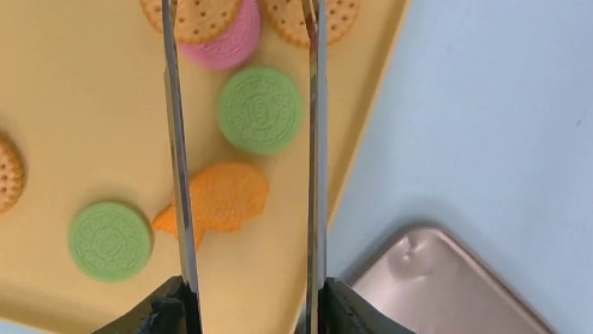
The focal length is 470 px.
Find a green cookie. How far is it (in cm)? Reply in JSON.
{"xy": [259, 105], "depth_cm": 23.7}
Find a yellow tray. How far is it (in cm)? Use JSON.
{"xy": [39, 47], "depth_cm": 23.5}
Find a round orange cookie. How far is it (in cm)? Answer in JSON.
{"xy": [209, 5], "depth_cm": 21.7}
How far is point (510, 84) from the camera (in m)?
0.247
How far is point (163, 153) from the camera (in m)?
0.247
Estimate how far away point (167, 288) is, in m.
0.131
